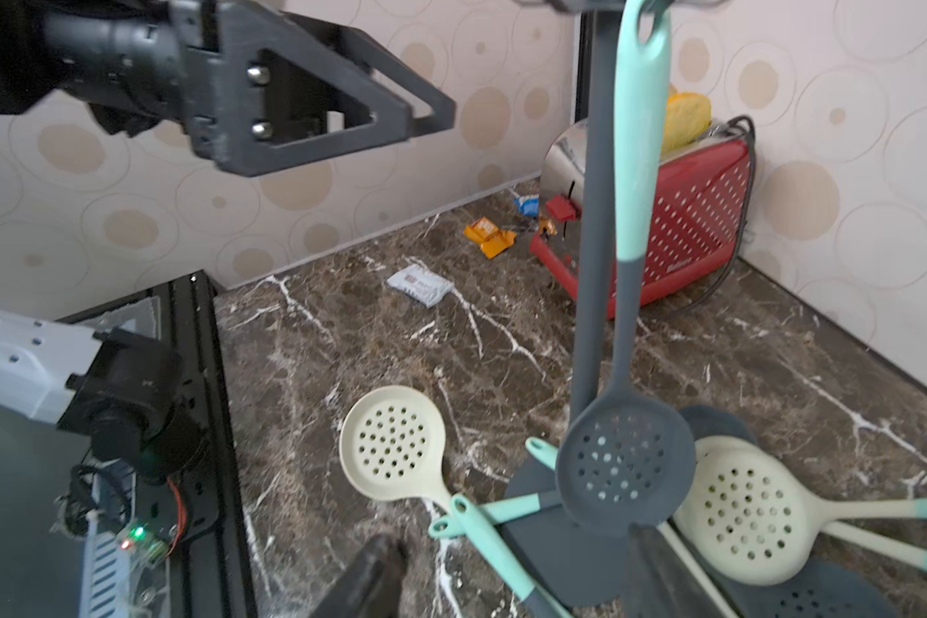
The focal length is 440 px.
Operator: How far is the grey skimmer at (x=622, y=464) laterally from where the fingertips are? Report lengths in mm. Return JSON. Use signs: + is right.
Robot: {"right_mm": 77}
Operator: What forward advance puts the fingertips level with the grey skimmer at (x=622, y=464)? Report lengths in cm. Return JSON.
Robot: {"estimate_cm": 17.6}
